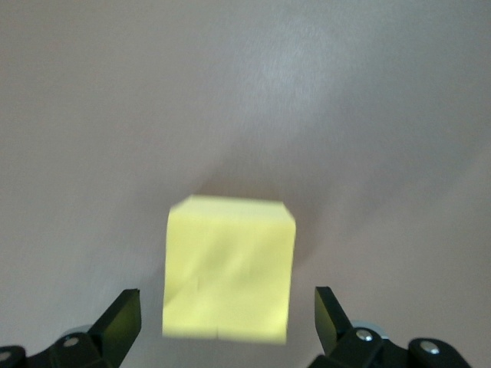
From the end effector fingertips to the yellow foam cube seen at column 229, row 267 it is 3 cm.
